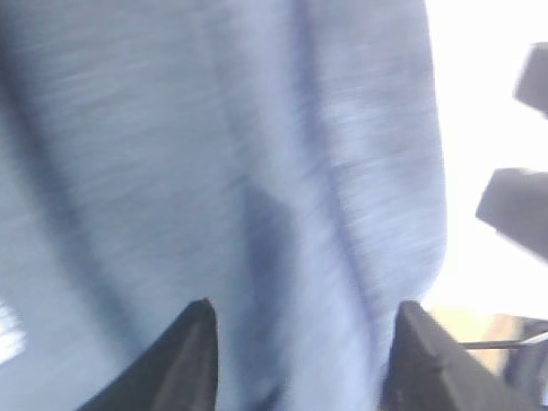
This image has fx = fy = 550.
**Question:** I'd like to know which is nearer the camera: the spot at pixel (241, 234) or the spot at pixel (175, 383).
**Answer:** The spot at pixel (175, 383)

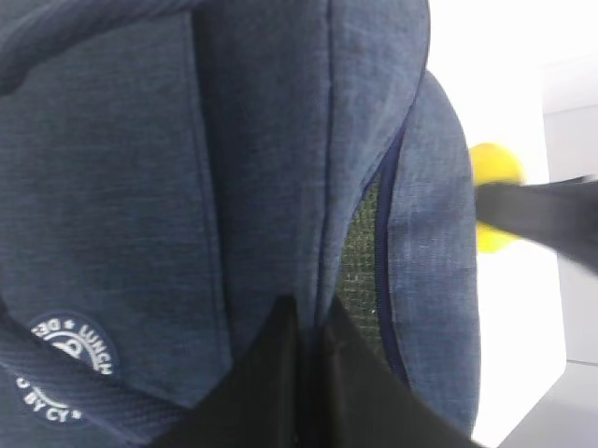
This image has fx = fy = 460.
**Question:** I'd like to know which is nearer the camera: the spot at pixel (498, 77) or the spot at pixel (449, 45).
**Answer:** The spot at pixel (449, 45)

